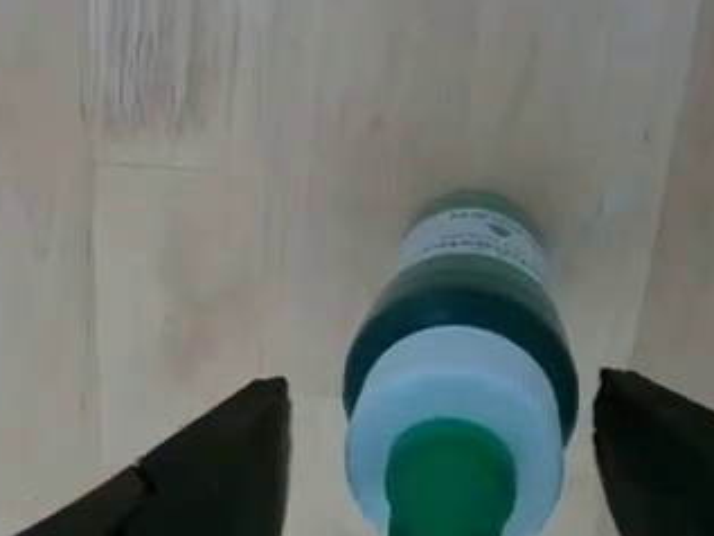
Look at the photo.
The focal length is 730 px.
- distance camera to the green-capped food coloring bottle at (x=456, y=404): 8.9 cm
- depth of pixel (x=679, y=100): 16.1 cm
- camera-to-pixel (x=699, y=212) distance: 16.7 cm
- depth at pixel (x=458, y=284): 10.8 cm
- depth to pixel (x=388, y=402): 9.2 cm
- which farther pixel (x=201, y=530) or pixel (x=79, y=420): pixel (x=79, y=420)
- pixel (x=48, y=280) depth value: 20.0 cm
- spatial distance pixel (x=679, y=100) to the green-capped food coloring bottle at (x=456, y=404): 10.8 cm
